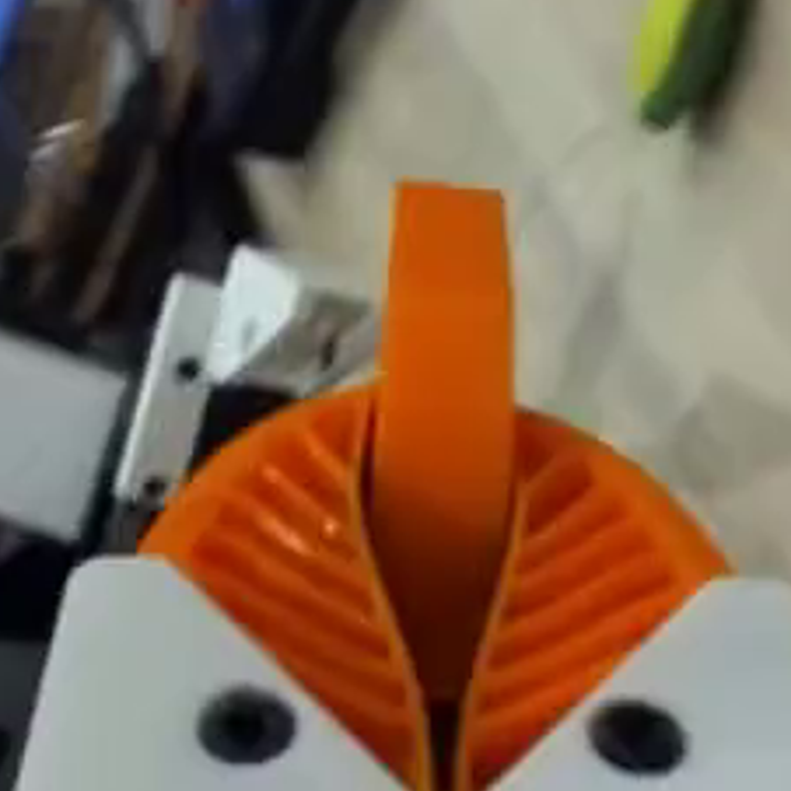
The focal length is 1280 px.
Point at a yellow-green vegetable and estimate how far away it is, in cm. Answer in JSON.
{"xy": [701, 1], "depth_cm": 48.5}
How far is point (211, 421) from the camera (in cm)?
39.9
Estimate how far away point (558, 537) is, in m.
0.168
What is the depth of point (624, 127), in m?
0.553
